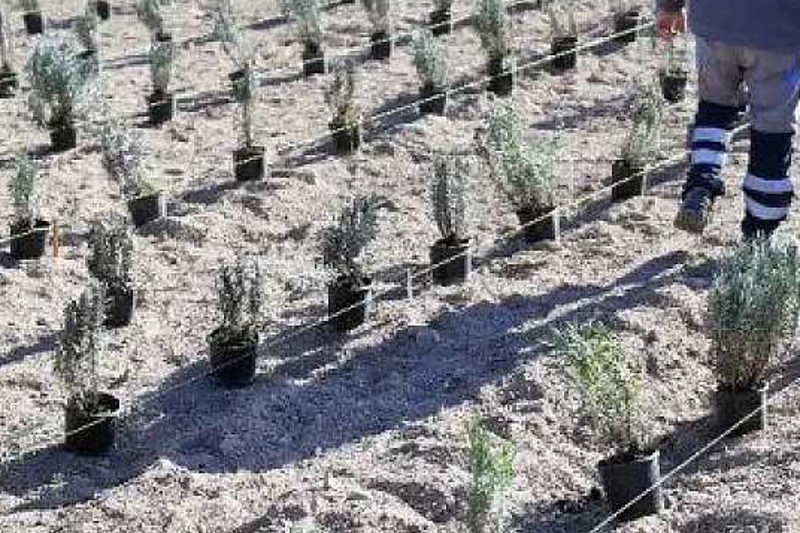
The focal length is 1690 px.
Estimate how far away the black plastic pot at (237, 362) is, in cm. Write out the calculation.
Edge pixels: (233, 329), (233, 388)
Real size: about 20.7 cm
Size in pixels = 388 - 329 = 59 px
Distance = focal length * real size / size in pixels = 1690 * 20.7 / 59 = 592.9 cm
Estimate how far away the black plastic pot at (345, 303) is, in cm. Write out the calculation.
Edge pixels: (348, 275), (348, 331)
Real size: about 21.1 cm
Size in pixels = 331 - 275 = 56 px
Distance = focal length * real size / size in pixels = 1690 * 21.1 / 56 = 636.8 cm
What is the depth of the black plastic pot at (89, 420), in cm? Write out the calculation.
Edge pixels: (92, 392), (92, 456)
Real size: about 20.9 cm
Size in pixels = 456 - 392 = 64 px
Distance = focal length * real size / size in pixels = 1690 * 20.9 / 64 = 551.9 cm
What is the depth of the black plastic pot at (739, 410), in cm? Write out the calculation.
Edge pixels: (713, 410), (765, 410)
Real size: about 16.7 cm
Size in pixels = 765 - 713 = 52 px
Distance = focal length * real size / size in pixels = 1690 * 16.7 / 52 = 542.8 cm
